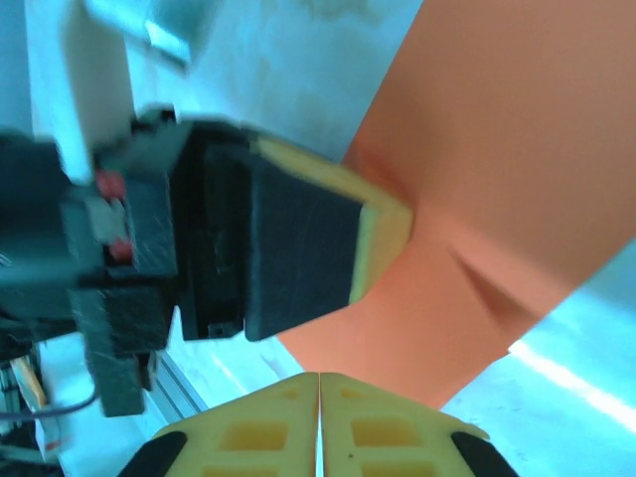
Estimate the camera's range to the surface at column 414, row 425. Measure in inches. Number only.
2.6
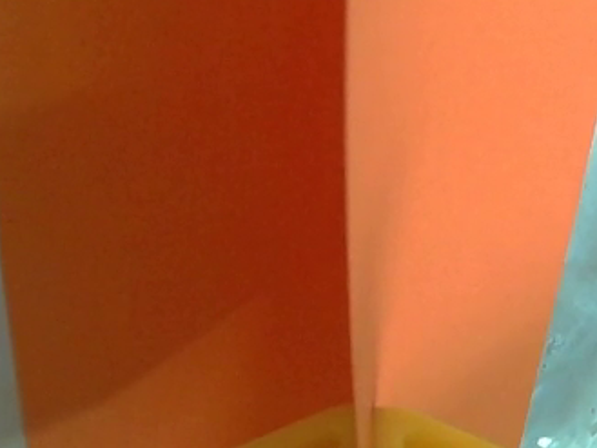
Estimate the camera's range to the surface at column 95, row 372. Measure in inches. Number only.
3.6
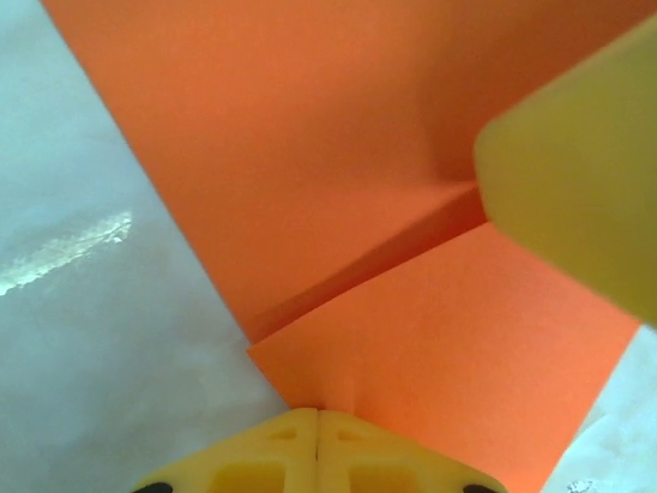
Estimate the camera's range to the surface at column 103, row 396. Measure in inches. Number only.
3.3
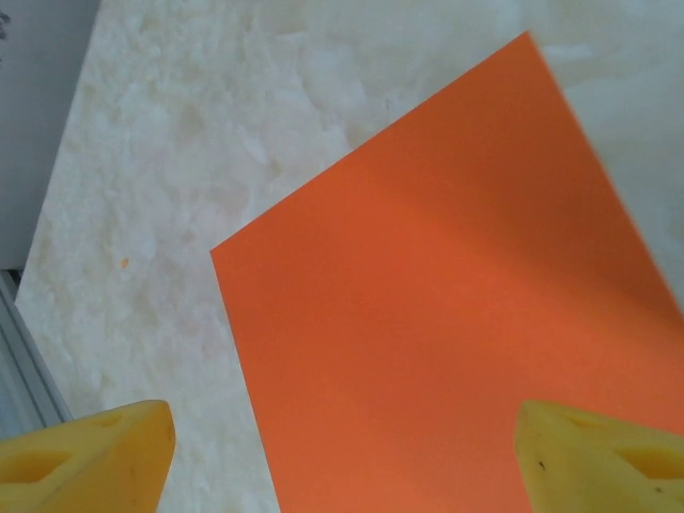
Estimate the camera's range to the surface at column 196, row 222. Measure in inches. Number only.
9.9
